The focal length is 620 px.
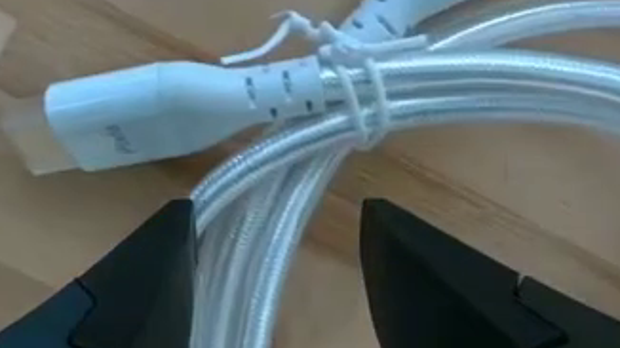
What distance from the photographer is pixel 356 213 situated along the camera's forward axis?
0.136 metres

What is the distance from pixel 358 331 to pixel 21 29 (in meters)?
0.097

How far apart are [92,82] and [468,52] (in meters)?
0.066

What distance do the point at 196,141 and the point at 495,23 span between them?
60 millimetres

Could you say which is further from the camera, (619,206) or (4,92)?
(619,206)

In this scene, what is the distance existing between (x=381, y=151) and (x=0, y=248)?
0.270 ft

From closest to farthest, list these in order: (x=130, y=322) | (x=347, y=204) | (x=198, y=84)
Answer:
(x=130, y=322)
(x=198, y=84)
(x=347, y=204)

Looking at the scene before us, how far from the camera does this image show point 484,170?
14.0 centimetres

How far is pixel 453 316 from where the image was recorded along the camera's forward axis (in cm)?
7.8

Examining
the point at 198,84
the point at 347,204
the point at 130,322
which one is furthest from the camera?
the point at 347,204

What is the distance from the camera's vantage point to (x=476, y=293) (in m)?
0.076

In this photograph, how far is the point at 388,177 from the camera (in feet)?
0.447

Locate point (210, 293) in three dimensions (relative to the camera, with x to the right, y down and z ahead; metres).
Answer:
(-0.019, 0.022, 0.116)

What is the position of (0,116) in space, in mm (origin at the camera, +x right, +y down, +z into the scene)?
(-62, -11, 116)

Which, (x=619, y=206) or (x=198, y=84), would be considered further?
(x=619, y=206)

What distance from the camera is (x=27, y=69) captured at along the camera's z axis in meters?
0.115

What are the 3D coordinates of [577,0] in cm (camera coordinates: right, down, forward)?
(5.1, -3.4, 12.4)

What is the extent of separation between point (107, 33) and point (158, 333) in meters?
0.067

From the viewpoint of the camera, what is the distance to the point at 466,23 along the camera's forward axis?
4.65 inches

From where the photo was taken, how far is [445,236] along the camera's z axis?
94 mm

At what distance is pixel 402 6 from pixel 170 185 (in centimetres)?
5.8

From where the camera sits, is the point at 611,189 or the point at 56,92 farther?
the point at 611,189

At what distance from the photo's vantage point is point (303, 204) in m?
0.116
